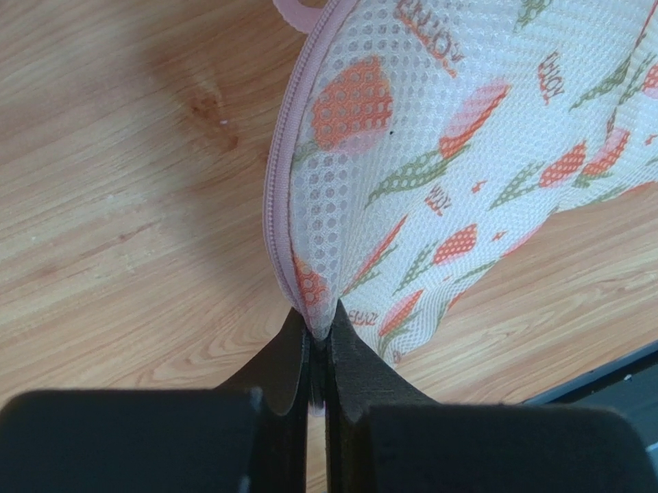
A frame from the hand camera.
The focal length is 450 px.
Input: From the spot at pixel (552, 185), how far is the spot at pixel (470, 255)? I need it in centimeters.
Output: ~4.2 centimetres.
Input: Depth of the spot at pixel (379, 198) from the viewer? I need it in centimeters.
Output: ~12.1 centimetres.
Input: Where along the depth axis is the spot at pixel (470, 255), counting from the camera? I need it in centimeters.
Output: ~18.2 centimetres.
Input: For this image, determine the depth of the spot at pixel (181, 39). I need it in centimeters.
Output: ~17.0 centimetres.
Input: is the spot at pixel (552, 185) closer than 40 centimetres to the camera
Output: Yes.
Input: Which has the lower depth value, the spot at pixel (395, 207) or the spot at pixel (619, 343)?
Output: The spot at pixel (395, 207).
Input: Give me the direct distance from the spot at pixel (57, 277) to the spot at pixel (181, 39). I need it in centimeters.
Output: ~12.1 centimetres.
Input: How distant is the spot at pixel (395, 207) from the spot at pixel (379, 198)? I need it in centimeters.
Output: ~1.2 centimetres.
